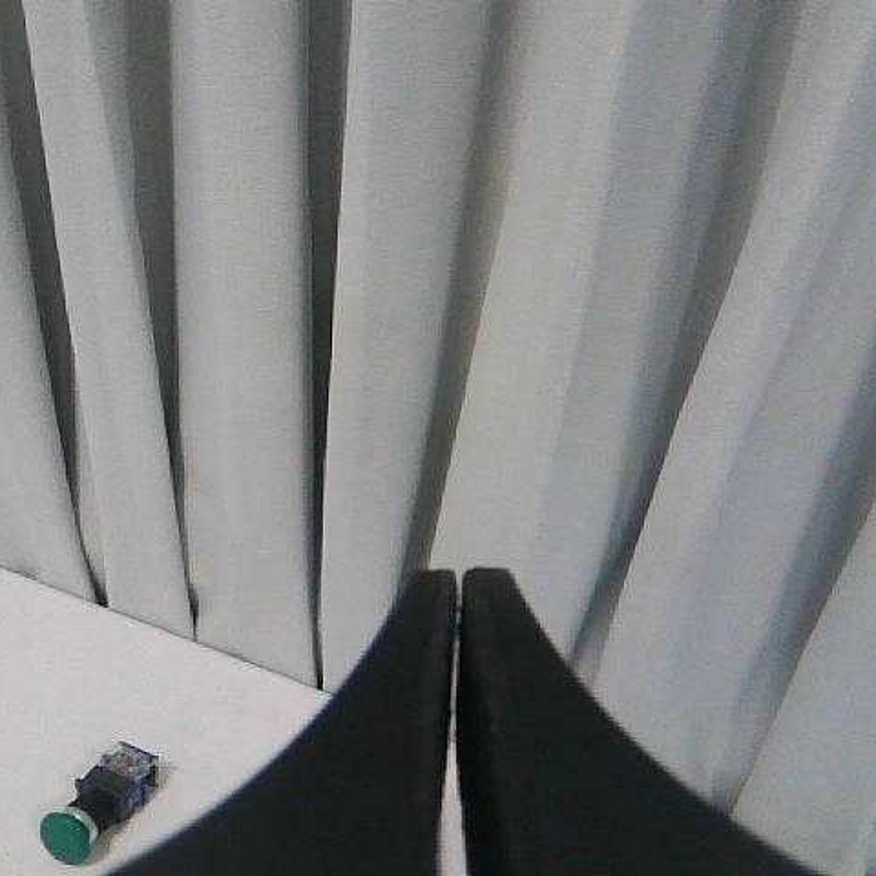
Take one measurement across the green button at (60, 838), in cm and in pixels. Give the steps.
True size: about 3.0 cm
Endpoints: (42, 838), (88, 838)
Apparent size = 88 - 42 = 46 px
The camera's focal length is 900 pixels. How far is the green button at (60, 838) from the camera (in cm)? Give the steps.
Distance = focal length * true size / apparent size = 900 * 3.0 / 46 = 58.7 cm
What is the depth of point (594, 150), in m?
0.444
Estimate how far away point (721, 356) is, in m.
0.472
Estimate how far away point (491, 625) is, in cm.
9.6
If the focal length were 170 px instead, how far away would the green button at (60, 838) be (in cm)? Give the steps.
Distance = focal length * true size / apparent size = 170 * 3.0 / 46 = 11.1 cm
